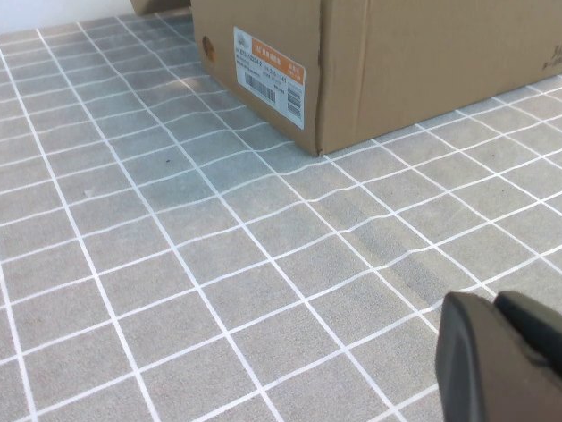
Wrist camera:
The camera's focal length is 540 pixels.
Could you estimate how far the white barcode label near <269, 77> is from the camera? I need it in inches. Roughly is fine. Close to 17 in.
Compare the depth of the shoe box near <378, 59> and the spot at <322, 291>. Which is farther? the shoe box near <378, 59>
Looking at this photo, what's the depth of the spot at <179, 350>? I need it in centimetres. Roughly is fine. The camera is 28 cm from the spot at <179, 350>.
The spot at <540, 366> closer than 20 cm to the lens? Yep.
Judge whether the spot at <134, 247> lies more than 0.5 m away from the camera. Nope.
